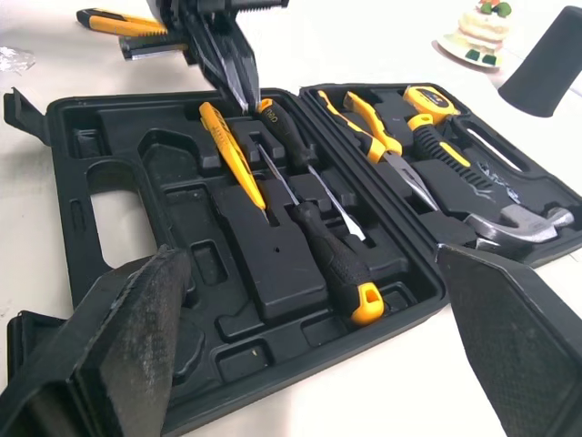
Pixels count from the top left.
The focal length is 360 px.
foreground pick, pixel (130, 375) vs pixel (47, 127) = pixel (130, 375)
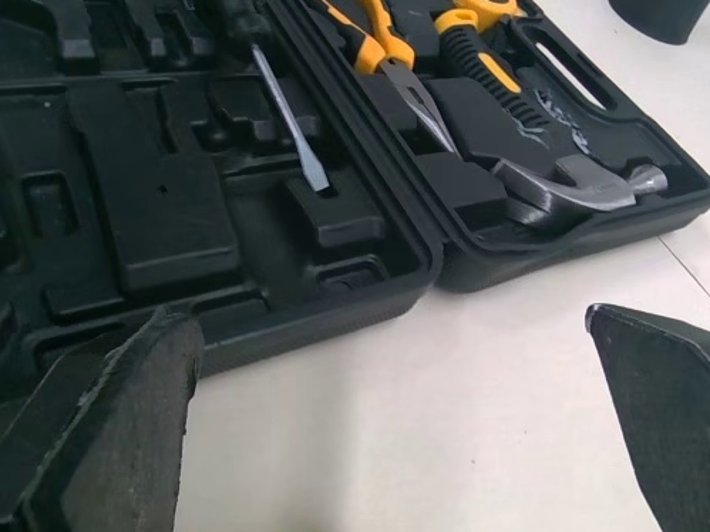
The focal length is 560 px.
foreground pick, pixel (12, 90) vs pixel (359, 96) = pixel (12, 90)
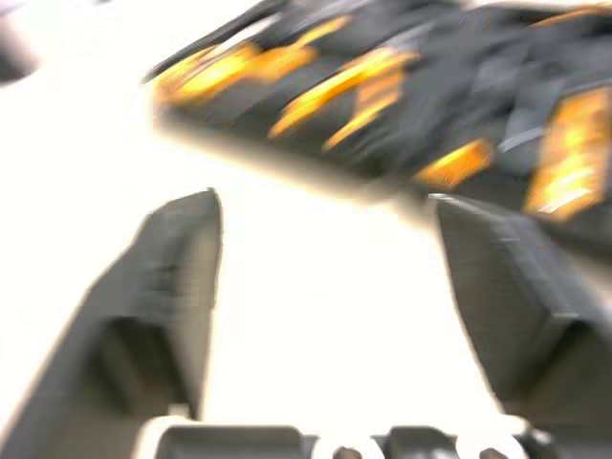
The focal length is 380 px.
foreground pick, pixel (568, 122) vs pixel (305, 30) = pixel (568, 122)
